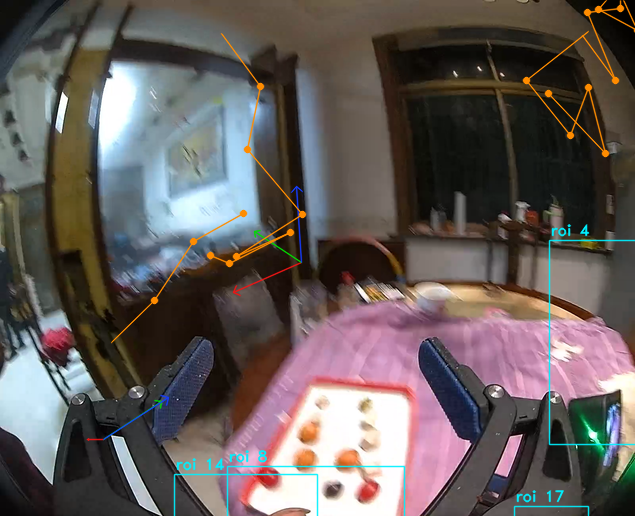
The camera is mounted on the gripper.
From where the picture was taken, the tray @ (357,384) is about 0.43 meters away.
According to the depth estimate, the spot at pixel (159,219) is 1.31 meters from the camera.
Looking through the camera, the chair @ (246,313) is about 0.81 meters away.
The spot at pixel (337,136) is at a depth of 1.81 meters.
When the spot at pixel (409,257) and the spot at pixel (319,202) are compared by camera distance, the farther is the spot at pixel (319,202).
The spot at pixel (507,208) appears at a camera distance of 1.33 meters.
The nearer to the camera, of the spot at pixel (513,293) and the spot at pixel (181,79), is the spot at pixel (513,293).
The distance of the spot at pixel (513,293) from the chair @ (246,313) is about 1.11 meters.
